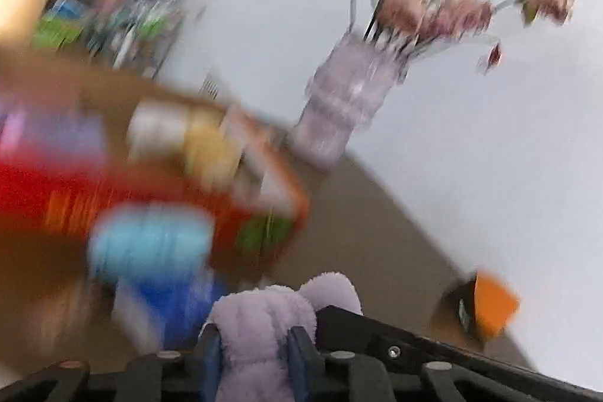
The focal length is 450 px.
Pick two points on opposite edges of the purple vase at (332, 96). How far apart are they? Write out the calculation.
Physical size ≈ 12.7 cm
Edge pixels: (310, 81), (369, 122)
Apparent size = √((369 − 310)² + (122 − 81)²) = 72 px
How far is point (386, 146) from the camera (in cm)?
92.9
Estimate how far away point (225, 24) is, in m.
1.657
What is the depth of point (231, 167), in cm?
48.1
